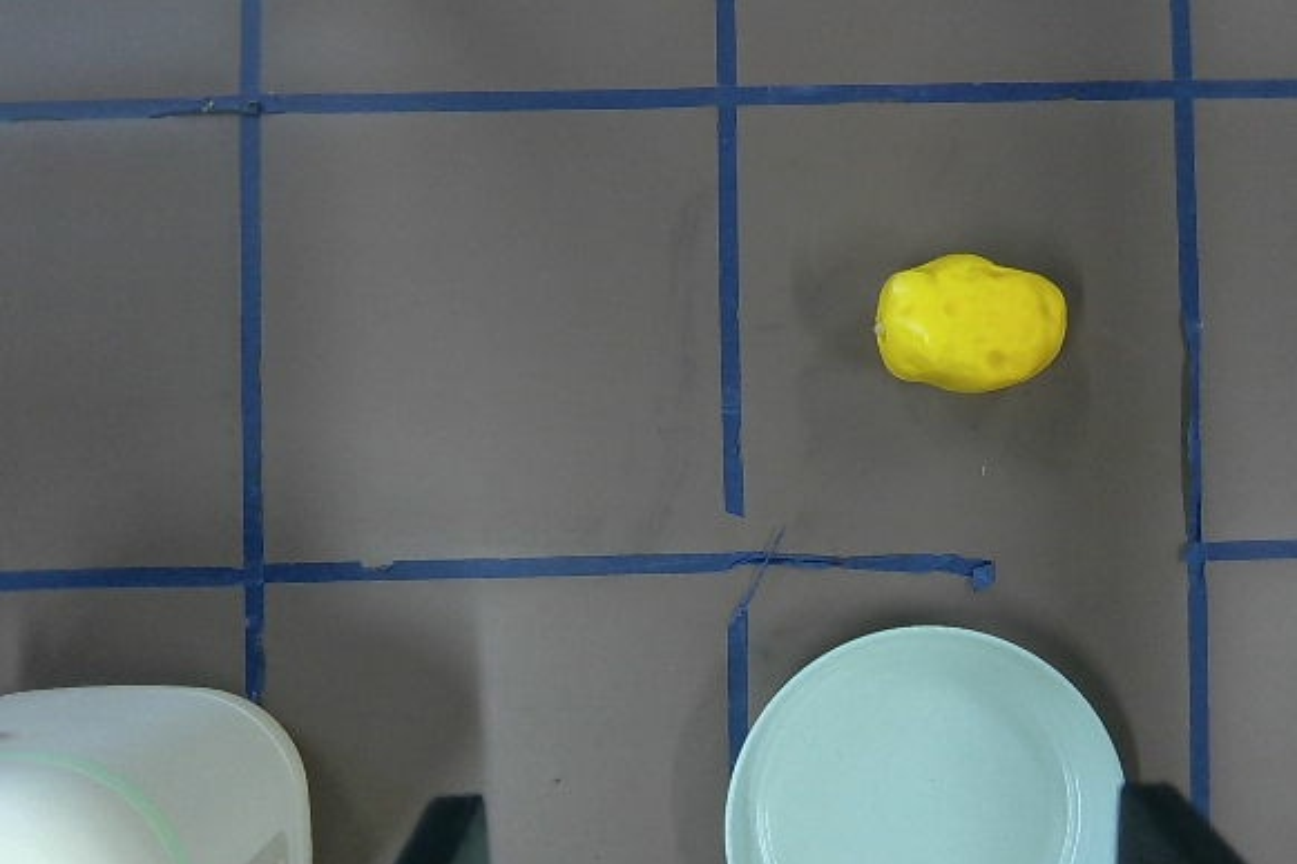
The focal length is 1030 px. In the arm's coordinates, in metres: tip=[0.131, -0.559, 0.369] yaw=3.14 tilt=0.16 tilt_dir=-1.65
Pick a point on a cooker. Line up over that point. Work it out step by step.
Cooker: pixel (135, 820)
Going straight down, the gripper lands at: (738, 598)
Gap right in the picture ~ -0.221 m
Gap up in the picture ~ -0.061 m
Picture right, in the arm's axes = (cos(yaw), sin(yaw)) = (cos(3.14), sin(3.14)) = (-1.000, 0.002)
Picture up, in the arm's axes = (-sin(yaw), cos(yaw)) = (-0.002, -1.000)
Move = gap right * picture right + gap up * picture up = -0.221 * (-1.000, 0.002) + (-0.061) * (-0.002, -1.000) = (0.221, 0.061) m
New position = tip + move = (0.131, -0.559) + (0.221, 0.061) = (0.352, -0.498) m
Distance to move = sqrt(0.221**2 + 0.061**2) = 0.229 m
Lined up to begin with (within 0.02 m)? 0.229 >= 0.02, so no
